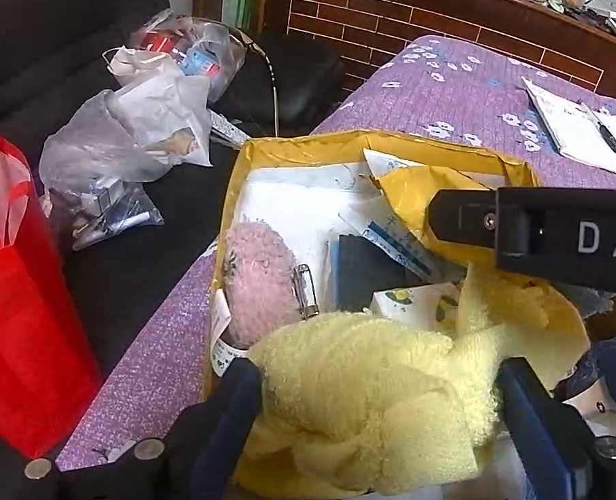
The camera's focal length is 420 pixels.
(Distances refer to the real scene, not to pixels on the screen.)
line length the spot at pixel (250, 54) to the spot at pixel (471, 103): 826 millimeters
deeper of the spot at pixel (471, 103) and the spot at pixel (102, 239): the spot at pixel (102, 239)
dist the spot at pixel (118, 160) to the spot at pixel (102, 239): 140 millimeters
